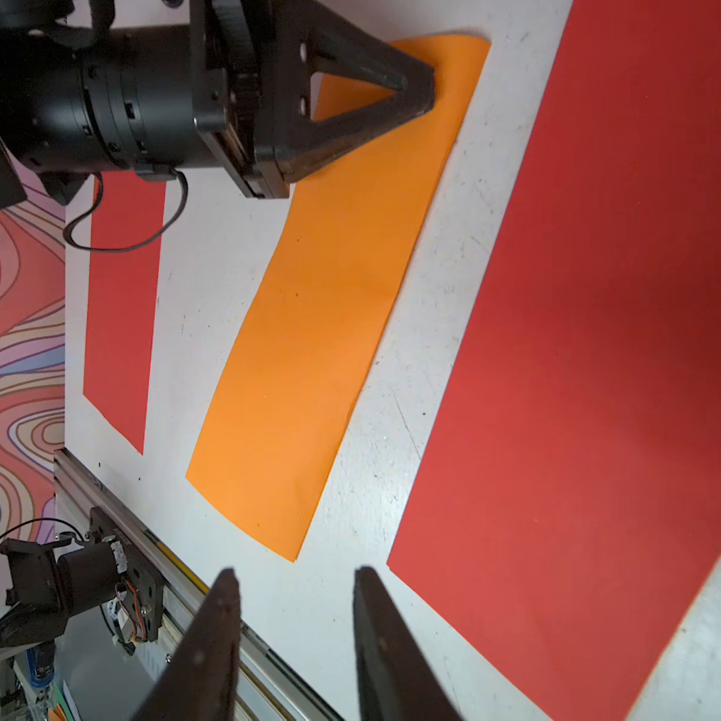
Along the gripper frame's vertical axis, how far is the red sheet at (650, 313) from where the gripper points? Up 3.6 cm
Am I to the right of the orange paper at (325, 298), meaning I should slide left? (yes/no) No
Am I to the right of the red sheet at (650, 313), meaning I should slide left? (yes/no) No
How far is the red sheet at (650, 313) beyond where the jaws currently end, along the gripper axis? 7.9 cm
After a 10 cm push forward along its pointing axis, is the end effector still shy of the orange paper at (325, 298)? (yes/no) Yes
